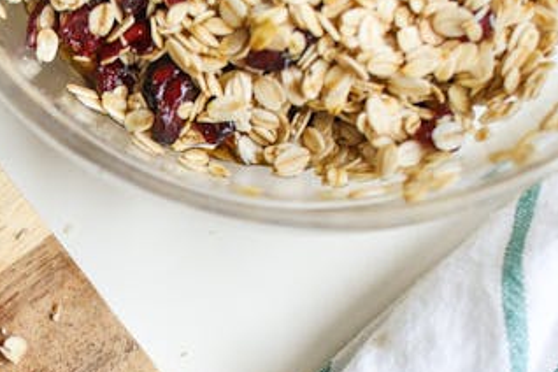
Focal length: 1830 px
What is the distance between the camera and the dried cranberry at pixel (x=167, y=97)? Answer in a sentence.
It's roughly 42.7 cm from the lens.

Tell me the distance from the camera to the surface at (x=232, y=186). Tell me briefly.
Close to 44.3 cm.

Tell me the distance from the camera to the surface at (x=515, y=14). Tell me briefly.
Roughly 41.9 cm from the viewpoint.

